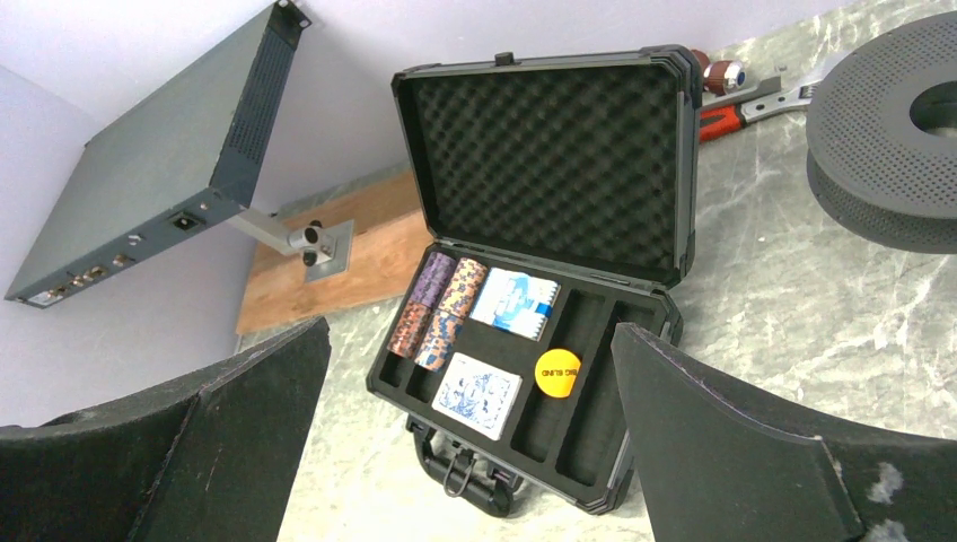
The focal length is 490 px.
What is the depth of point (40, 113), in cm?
73.5
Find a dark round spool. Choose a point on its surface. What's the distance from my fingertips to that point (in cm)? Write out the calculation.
Where the fingertips would meet: at (468, 330), depth ~ 14.9 cm
Dark round spool: at (881, 112), depth ~ 41.4 cm
Forward = object depth - fingertip depth = 41.4 - 14.9 = 26.5 cm
Right of the fingertips ~ 34.3 cm
Down from the fingertips ~ -15.2 cm
Straight-line distance = sqrt(forward**2 + right**2 + down**2) = sqrt(26.5**2 + 34.3**2 + (-15.2)**2) = 45.9 cm
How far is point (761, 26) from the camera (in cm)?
57.6
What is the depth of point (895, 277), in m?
0.420
